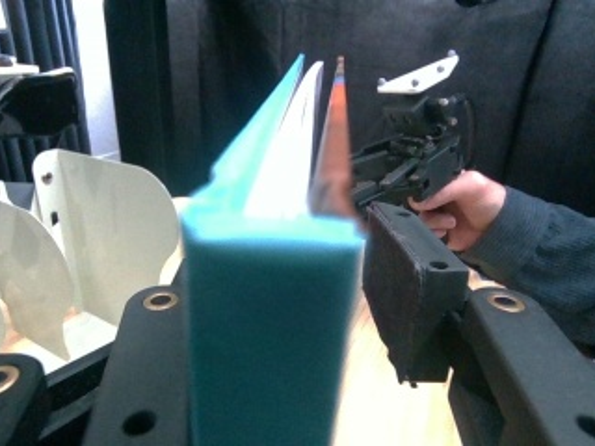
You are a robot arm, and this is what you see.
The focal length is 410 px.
At what distance from the camera does the spot at pixel [512, 192] appear? Use a full sentence. Answer: The z-distance from the camera to the spot at pixel [512, 192] is 38.8 cm.
The spot at pixel [545, 214] is how far from the camera? Use a full sentence. Answer: The depth of the spot at pixel [545, 214] is 38.0 cm.
For this photo, is the spot at pixel [458, 17] or the spot at pixel [553, 339] closer to the camera? Use a full sentence. Answer: Comparing how far the spot at pixel [458, 17] and the spot at pixel [553, 339] are from the camera, the nearer is the spot at pixel [553, 339].
camera distance: the spot at pixel [504, 177] less than the spot at pixel [99, 238]? Write 1 for yes and 0 for no. Answer: 0
At what distance from the camera does the spot at pixel [86, 342] appear? Use a full sentence. Answer: The spot at pixel [86, 342] sits 36.2 cm from the camera.
